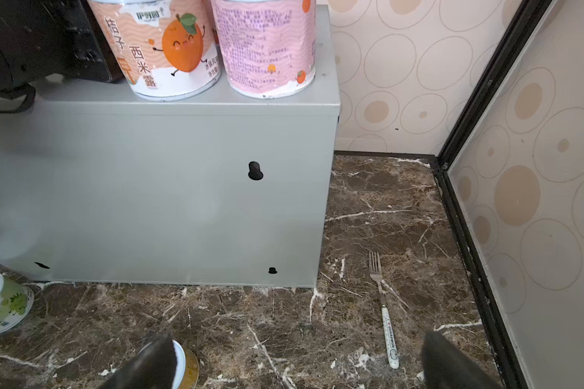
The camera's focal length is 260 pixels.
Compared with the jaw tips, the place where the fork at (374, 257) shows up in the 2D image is higher.
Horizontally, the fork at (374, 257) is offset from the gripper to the right.
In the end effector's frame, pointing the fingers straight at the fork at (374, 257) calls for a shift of 15.0 centimetres to the right and 23.0 centimetres down.
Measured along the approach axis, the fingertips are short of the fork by 33.4 centimetres.
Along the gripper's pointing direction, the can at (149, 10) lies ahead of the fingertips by 12.2 centimetres.
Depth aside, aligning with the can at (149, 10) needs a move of 8.6 centimetres to the left and 11.3 centimetres up.
